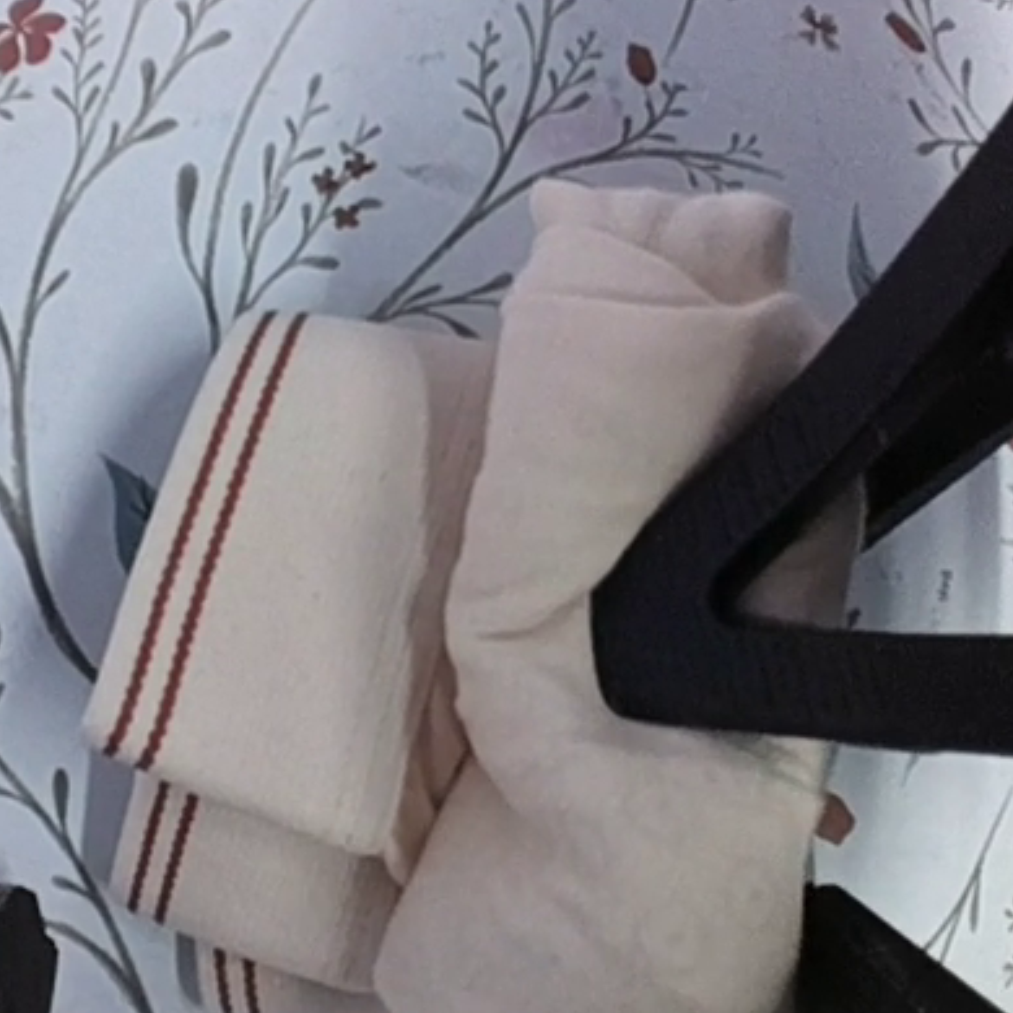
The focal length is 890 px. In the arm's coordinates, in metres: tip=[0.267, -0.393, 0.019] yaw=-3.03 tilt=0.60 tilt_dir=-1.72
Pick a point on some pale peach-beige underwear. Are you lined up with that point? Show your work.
Pale peach-beige underwear: pixel (616, 902)
Going straight down, the gripper lands at: (413, 947)
Error right in the image: about 0.016 m
Error up in the image: about 0.011 m
Image right, in the arm's axes = (cos(yaw), sin(yaw)) = (cos(-3.03), sin(-3.03)) = (-0.994, -0.111)
Image up, in the arm's axes = (-sin(yaw), cos(yaw)) = (0.111, -0.994)
Move = error right * image right + error up * image up = 0.016 * (-0.994, -0.111) + 0.011 * (0.111, -0.994) = (-0.015, -0.013) m
Goal = tip + move = (0.267, -0.393) + (-0.015, -0.013) = (0.252, -0.406) m
Distance to move = sqrt((-0.015)^2 + (-0.013)^2) = 0.01985 m
Lined up (within 0.02 m)? 0.01985 < 0.02, so yes
